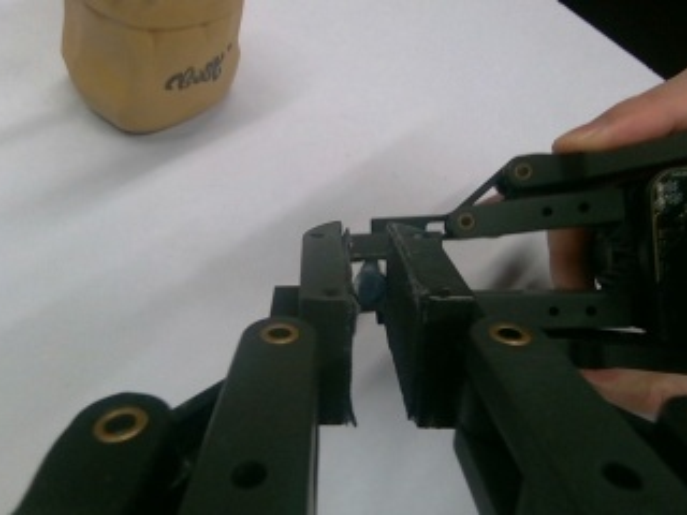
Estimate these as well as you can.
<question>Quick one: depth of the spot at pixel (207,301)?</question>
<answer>Roughly 19.8 centimeters.</answer>
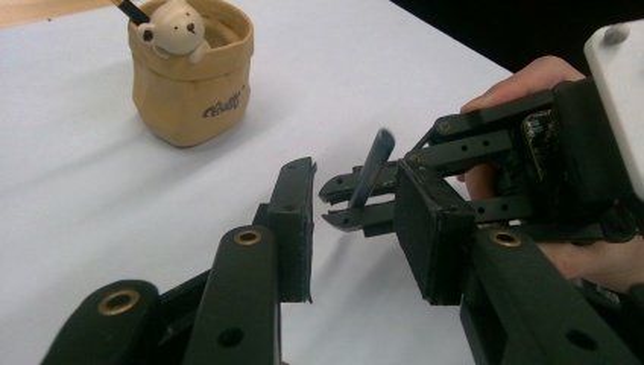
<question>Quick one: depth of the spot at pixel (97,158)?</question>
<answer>Roughly 22.4 centimeters.</answer>
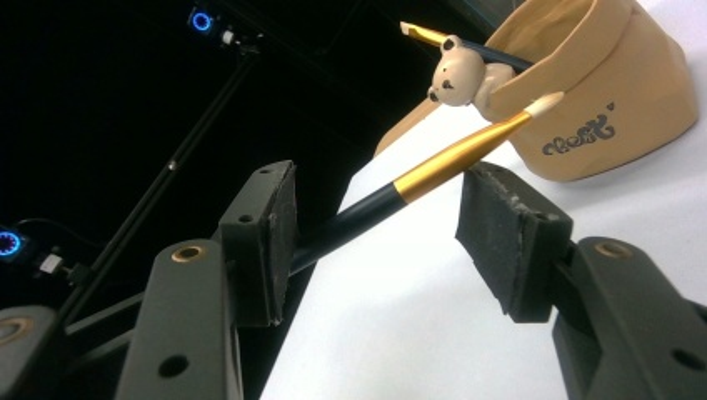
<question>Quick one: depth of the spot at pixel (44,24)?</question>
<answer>Roughly 103.1 centimeters.</answer>
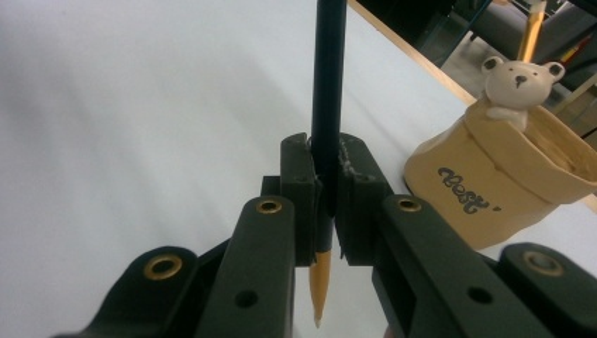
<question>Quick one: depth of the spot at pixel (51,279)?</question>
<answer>Roughly 11.3 centimeters.</answer>
